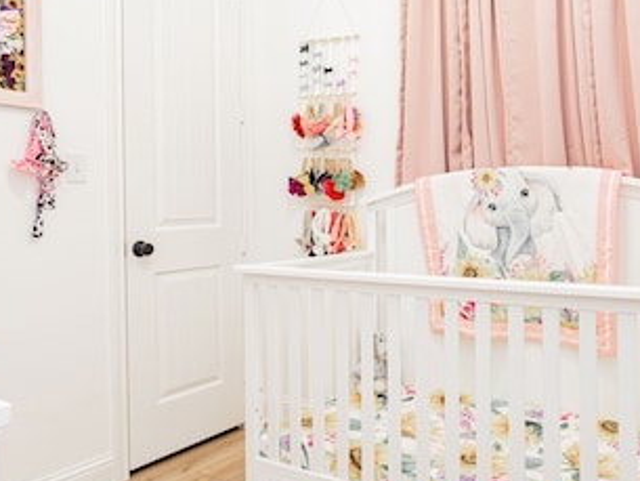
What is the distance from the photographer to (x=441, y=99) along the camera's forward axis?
7.39 ft

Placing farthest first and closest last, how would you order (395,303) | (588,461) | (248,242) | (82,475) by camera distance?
(248,242), (82,475), (395,303), (588,461)

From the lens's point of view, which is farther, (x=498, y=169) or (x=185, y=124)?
(x=185, y=124)

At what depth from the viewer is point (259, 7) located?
115 inches

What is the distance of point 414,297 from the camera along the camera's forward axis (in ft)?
5.39

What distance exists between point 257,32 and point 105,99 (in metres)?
0.81

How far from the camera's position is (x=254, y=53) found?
2915 mm

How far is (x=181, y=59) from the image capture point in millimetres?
2654

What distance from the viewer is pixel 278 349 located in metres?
1.93

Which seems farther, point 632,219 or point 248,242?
point 248,242

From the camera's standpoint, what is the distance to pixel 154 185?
2586mm

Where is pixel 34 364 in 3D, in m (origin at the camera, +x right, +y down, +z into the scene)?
(-0.87, 0.38, 2.27)

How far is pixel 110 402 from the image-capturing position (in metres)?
2.48

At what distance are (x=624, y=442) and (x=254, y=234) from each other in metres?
1.97

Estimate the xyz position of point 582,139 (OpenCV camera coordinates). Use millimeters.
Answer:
(856, -330, 1981)

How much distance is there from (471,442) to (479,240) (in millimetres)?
654

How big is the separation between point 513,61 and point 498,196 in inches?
18.5

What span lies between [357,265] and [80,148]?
101 cm

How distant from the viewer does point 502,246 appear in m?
2.03

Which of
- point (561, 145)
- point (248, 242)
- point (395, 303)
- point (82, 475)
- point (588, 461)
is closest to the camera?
point (588, 461)

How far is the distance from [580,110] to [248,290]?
3.87 feet

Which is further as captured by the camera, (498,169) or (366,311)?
(498,169)

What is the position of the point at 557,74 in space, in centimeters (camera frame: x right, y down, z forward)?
(77, -54, 198)
